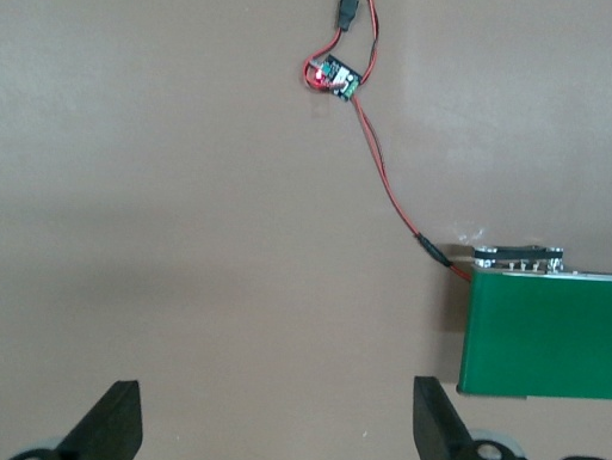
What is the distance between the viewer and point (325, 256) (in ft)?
1.934

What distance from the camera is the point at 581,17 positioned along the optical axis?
54.8 cm

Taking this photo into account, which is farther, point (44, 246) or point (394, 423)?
point (394, 423)

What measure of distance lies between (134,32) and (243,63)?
133mm

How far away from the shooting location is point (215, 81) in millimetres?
547

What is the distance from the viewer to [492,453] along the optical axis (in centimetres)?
10.5

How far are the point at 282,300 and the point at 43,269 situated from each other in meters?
0.301

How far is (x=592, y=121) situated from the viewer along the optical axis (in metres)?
0.570

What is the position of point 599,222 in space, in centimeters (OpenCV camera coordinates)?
(38.1, -0.9, 59.3)

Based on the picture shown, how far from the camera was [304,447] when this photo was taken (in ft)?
2.080

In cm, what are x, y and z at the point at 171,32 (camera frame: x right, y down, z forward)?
(-15.9, -23.2, 53.6)

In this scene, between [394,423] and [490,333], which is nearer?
[490,333]

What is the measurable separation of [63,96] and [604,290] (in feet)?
2.222

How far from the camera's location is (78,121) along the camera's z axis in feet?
1.803

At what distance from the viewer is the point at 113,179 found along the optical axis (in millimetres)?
563

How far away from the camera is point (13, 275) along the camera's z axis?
579mm

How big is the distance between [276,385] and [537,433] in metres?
0.369

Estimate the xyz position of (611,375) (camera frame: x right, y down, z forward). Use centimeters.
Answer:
(36.5, 17.4, 55.2)

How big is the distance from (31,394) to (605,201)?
2.576 feet

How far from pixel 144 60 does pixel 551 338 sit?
1.909 ft
